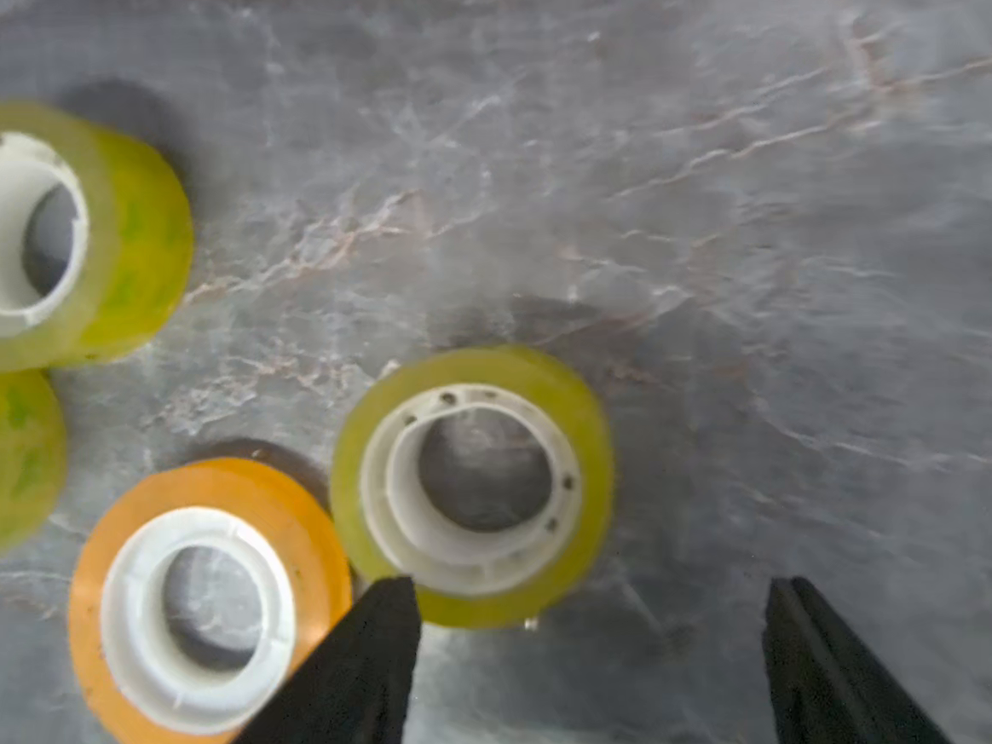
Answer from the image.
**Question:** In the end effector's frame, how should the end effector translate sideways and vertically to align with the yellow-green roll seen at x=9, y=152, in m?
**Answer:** left by 0.111 metres and up by 0.061 metres

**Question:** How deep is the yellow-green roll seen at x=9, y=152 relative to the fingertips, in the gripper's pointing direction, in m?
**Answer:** about 0.046 metres

